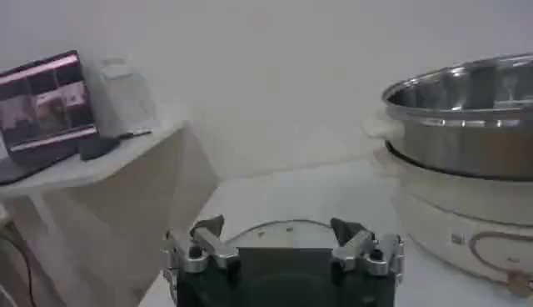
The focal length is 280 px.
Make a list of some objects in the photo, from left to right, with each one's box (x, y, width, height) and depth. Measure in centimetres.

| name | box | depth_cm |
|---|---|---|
| white electric cooking pot | [362, 113, 171, 181] | 31.4 |
| stainless steel steamer pot | [378, 53, 155, 127] | 26.2 |

